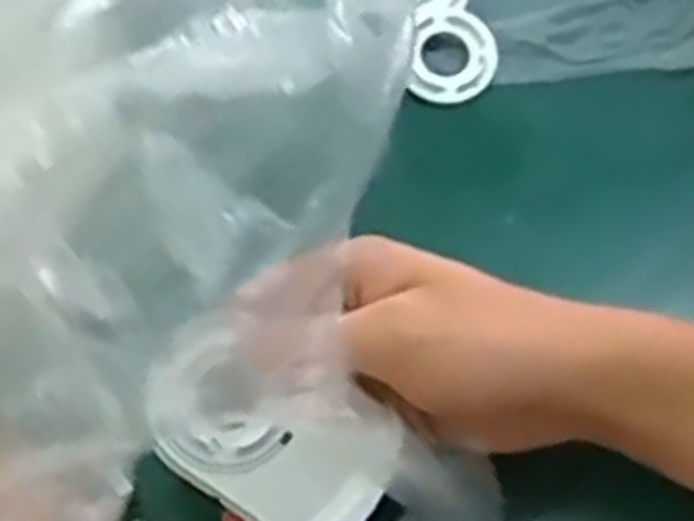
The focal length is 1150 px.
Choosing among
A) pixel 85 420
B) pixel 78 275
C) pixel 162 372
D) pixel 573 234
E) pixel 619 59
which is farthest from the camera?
pixel 573 234

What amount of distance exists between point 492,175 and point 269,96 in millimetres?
286

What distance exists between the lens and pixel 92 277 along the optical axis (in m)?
0.330

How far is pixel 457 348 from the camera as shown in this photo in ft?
1.179

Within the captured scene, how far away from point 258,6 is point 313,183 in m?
0.099

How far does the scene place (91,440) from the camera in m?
0.292

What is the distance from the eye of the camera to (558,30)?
0.503 meters

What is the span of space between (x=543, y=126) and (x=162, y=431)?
302 millimetres

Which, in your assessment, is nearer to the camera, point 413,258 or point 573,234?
point 413,258

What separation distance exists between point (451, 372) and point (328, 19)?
0.420ft

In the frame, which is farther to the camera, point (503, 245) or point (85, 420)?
point (503, 245)

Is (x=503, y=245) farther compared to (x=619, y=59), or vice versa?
(x=503, y=245)

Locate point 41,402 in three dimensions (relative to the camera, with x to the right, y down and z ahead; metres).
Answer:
(-0.075, 0.035, 0.282)

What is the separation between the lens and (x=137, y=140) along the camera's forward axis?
34.2cm

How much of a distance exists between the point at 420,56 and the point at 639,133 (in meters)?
0.132

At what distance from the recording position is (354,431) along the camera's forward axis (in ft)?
1.135

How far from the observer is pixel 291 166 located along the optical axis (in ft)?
1.166

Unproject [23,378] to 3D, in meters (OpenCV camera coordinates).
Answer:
(-0.079, 0.029, 0.280)

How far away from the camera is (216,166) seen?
1.137ft

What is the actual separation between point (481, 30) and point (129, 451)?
0.903 ft

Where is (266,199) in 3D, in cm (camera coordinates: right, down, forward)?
(-2.5, -1.9, 35.1)

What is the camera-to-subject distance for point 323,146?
1.187ft

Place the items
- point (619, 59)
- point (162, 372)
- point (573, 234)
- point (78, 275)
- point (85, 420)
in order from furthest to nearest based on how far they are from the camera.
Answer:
point (573, 234) > point (619, 59) > point (162, 372) > point (78, 275) > point (85, 420)
